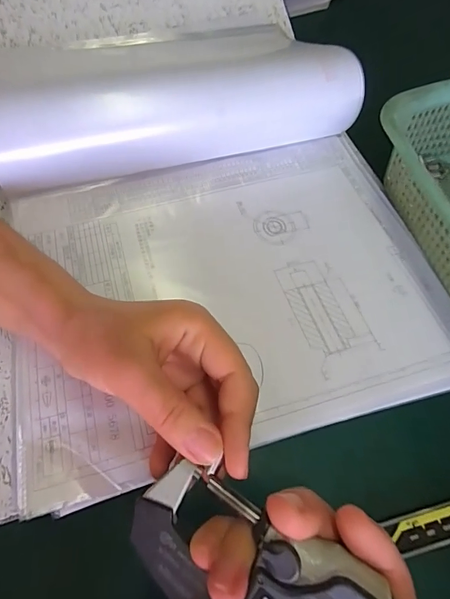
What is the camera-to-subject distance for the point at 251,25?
14.29 inches

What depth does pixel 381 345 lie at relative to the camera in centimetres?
27.6

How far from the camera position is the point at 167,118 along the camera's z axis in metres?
0.265

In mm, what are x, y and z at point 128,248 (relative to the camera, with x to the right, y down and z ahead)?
(-76, -44, 272)

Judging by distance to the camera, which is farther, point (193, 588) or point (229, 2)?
point (229, 2)

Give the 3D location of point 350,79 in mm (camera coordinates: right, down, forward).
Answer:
(98, -180, 281)

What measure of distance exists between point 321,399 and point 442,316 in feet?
0.356

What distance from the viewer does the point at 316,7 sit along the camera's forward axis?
43.7cm

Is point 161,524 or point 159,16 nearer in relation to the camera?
point 161,524

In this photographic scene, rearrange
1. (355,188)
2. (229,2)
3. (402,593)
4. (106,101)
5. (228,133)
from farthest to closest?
(229,2)
(355,188)
(228,133)
(106,101)
(402,593)

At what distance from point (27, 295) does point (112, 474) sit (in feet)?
0.362

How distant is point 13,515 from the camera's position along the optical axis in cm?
22.0

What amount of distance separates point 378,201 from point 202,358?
0.729 ft

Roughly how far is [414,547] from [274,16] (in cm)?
46.6

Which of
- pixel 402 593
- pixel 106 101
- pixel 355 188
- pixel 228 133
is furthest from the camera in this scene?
pixel 355 188

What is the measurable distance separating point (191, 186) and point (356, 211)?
13.7 centimetres

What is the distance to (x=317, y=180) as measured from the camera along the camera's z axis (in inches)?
12.42

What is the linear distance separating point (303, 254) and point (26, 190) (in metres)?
0.228

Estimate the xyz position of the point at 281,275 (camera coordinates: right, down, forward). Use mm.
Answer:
(39, -24, 285)

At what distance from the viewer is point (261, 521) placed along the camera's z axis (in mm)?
171

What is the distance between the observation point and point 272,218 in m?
0.302

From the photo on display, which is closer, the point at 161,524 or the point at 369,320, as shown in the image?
the point at 161,524

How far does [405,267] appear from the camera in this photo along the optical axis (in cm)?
29.8
